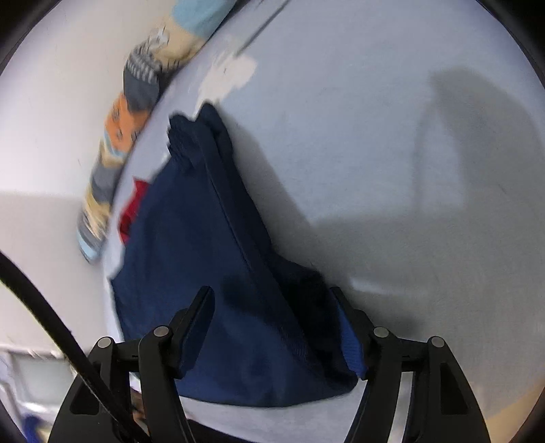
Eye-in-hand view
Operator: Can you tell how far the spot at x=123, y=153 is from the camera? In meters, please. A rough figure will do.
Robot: 0.56m from the camera.
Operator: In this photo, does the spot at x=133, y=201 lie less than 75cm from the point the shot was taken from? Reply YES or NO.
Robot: YES
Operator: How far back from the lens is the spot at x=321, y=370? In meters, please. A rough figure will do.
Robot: Roughly 0.10m.
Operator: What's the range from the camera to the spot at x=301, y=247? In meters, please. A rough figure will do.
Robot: 0.14m.
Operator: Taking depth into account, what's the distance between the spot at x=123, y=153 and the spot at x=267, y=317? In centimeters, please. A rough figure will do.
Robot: I'd say 74cm.
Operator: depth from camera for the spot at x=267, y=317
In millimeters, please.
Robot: It's roughly 121mm from the lens.
